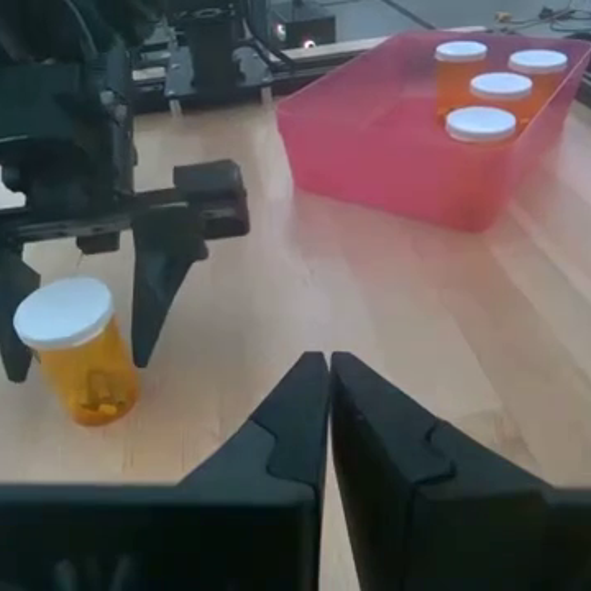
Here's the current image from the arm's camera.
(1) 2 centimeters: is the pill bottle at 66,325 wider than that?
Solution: Yes.
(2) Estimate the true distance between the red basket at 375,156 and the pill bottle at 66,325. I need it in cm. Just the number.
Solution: 25.1
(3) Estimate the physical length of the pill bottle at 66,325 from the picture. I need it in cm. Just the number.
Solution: 7.6
